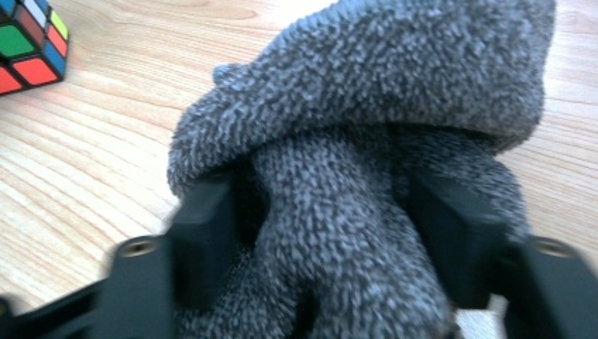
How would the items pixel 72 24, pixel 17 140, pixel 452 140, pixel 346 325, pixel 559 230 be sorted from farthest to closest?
pixel 72 24
pixel 17 140
pixel 559 230
pixel 452 140
pixel 346 325

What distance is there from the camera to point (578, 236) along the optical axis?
0.113 meters

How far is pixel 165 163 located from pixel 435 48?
0.395ft

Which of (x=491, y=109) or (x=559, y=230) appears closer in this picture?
(x=491, y=109)

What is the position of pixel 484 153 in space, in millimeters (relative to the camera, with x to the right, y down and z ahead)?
(53, -5, 86)

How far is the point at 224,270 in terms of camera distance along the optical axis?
74mm

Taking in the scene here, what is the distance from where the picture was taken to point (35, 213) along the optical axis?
0.427 feet

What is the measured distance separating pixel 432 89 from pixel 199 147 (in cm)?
5.7

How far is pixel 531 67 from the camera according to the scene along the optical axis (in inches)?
2.87

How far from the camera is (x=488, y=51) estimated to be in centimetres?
6.8

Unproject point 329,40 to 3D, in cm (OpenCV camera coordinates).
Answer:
(0.7, -2.8, 6.7)

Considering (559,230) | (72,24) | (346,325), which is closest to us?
(346,325)

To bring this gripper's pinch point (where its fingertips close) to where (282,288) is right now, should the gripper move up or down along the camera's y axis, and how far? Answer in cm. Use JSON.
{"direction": "down", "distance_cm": 2.0}

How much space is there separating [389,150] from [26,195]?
0.512 ft

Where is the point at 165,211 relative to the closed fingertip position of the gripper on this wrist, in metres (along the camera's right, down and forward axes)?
(-0.064, 0.011, 0.015)

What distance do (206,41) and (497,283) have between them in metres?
0.198

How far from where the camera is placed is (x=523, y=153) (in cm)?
13.5

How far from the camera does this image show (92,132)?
15.6 cm

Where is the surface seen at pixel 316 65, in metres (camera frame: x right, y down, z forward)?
(0.004, -0.023, 0.068)

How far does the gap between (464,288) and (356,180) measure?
3.3 cm

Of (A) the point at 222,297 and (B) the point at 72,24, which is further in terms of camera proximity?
(B) the point at 72,24

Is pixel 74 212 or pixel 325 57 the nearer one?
pixel 325 57

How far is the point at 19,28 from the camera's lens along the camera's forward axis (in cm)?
15.4

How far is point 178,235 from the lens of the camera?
0.063m

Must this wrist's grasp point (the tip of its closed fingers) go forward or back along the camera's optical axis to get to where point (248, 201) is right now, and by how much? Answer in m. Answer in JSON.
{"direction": "back", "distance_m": 0.028}

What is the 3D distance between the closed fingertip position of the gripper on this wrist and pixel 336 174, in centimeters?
4.3

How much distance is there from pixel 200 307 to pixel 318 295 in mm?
26
